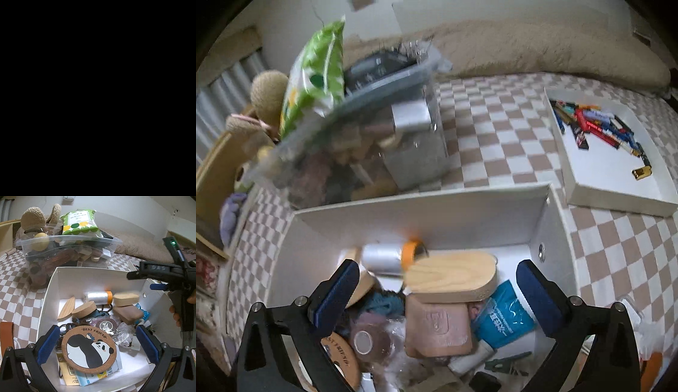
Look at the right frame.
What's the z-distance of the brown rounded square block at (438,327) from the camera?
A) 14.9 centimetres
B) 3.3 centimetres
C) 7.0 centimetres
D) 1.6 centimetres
A
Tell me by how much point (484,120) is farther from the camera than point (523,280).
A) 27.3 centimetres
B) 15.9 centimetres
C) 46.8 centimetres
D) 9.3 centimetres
A
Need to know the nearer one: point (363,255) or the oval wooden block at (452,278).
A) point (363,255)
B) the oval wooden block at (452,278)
B
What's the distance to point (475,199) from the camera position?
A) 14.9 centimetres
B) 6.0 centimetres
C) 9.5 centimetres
A
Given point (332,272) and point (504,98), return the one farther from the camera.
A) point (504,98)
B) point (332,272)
A
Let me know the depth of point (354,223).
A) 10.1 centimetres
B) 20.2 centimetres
B
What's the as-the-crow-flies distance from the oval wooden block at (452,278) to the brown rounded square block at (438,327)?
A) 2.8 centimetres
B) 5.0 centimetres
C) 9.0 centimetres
B
